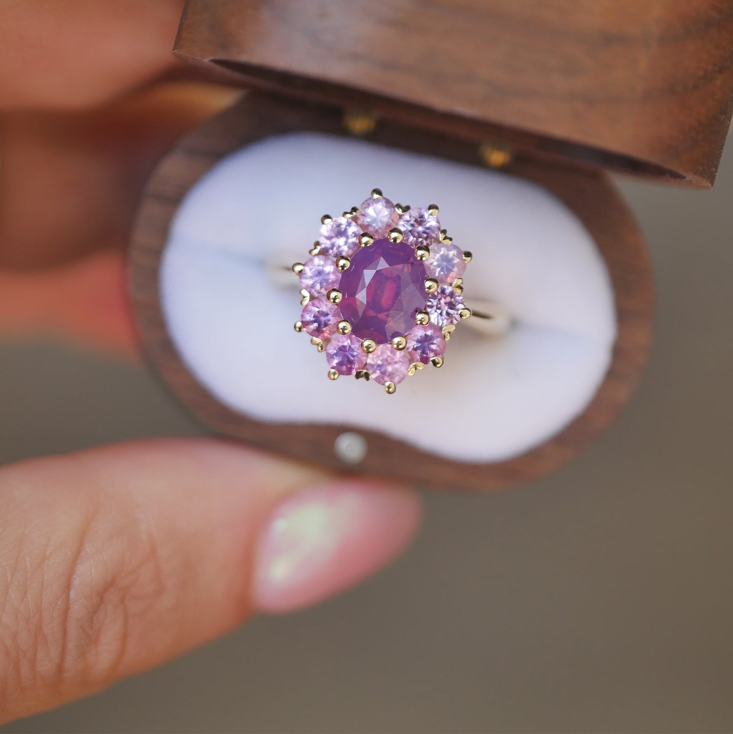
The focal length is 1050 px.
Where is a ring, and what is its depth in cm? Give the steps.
Pixel: (381, 291)
Opposite edges: (365, 379), (398, 205)
Size in the image = sqrt((398 - 365)^2 + (379 - 205)^2) = 177 px
Real size ≈ 1.5 cm
Depth = focal length * real size / size in the image = 1050 * 1.5 / 177 = 8.9 cm
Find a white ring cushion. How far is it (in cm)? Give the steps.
Pixel: (428, 401)
Opposite edges: (164, 250), (612, 345)
Size in the image = sqrt((612 - 164)^2 + (345 - 250)^2) = 458 px
Real size ≈ 4.3 cm
Depth = focal length * real size / size in the image = 1050 * 4.3 / 458 = 9.9 cm
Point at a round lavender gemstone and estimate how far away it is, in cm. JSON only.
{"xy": [377, 216], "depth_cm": 8.7}
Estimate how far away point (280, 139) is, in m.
0.097
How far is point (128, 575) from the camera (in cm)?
10.0
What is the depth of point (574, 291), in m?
0.098
